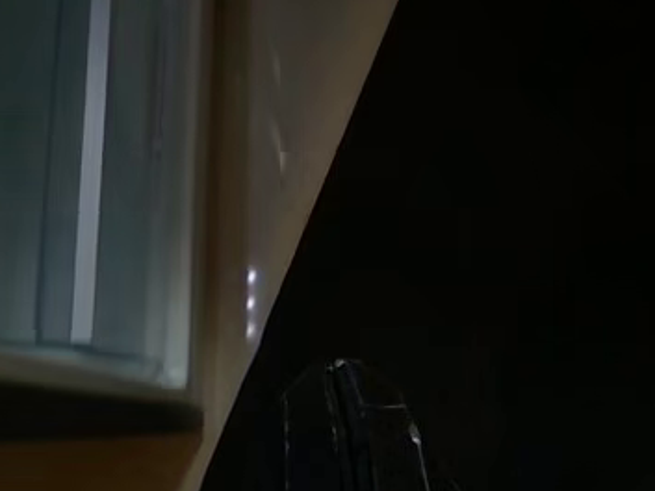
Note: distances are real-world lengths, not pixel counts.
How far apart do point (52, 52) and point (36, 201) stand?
93mm

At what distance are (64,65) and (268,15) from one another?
364 millimetres

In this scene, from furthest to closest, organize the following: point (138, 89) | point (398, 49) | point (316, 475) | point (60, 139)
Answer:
point (398, 49) > point (138, 89) > point (60, 139) > point (316, 475)

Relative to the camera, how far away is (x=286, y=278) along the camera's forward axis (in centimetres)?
69.0

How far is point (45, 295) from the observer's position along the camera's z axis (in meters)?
0.399

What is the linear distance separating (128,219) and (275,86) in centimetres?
24.7

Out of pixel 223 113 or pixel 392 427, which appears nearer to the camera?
pixel 392 427

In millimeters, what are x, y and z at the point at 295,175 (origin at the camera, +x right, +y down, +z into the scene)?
(-31, -67, 717)

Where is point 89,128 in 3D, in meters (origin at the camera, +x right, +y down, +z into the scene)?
(-0.134, -0.066, 0.415)

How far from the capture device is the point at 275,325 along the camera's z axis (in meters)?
0.679

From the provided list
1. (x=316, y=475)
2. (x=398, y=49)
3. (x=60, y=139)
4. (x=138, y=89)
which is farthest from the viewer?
(x=398, y=49)

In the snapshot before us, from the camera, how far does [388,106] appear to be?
0.734 m

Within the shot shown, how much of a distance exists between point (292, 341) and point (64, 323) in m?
0.313

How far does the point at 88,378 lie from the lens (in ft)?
1.239

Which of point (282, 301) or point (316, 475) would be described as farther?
point (282, 301)

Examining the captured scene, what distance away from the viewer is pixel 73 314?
1.259ft

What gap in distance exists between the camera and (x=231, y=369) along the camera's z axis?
67.0 cm

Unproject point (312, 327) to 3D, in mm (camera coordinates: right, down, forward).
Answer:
(-14, 75, 678)

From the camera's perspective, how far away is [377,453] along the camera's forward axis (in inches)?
3.12

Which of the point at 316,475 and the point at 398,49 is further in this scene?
the point at 398,49

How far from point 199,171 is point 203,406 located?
21.2cm

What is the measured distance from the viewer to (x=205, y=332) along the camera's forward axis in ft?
2.226
